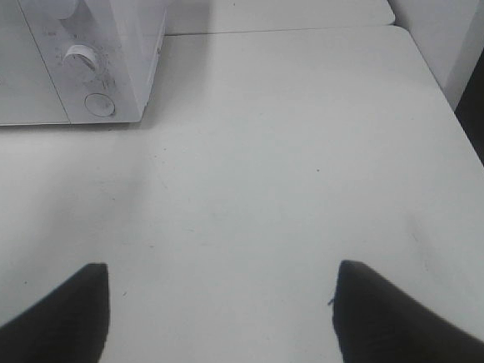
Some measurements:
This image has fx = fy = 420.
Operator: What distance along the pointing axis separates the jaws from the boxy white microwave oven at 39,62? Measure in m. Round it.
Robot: ~0.39 m
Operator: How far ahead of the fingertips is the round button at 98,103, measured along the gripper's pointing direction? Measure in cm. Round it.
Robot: ~42 cm
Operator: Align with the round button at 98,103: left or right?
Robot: Left
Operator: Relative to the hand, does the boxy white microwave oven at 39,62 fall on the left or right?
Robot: Left
